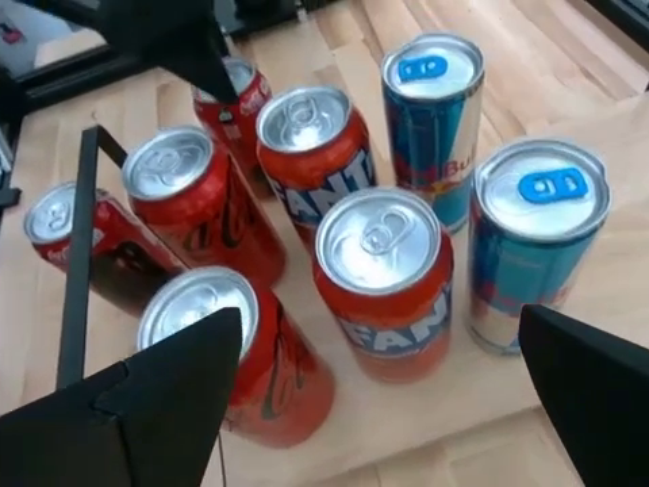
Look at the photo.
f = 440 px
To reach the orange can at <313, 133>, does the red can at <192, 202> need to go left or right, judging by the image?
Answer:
Right
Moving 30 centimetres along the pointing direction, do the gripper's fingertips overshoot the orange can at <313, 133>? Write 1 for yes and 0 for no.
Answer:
1
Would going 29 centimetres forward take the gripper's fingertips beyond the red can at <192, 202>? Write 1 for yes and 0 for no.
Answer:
1
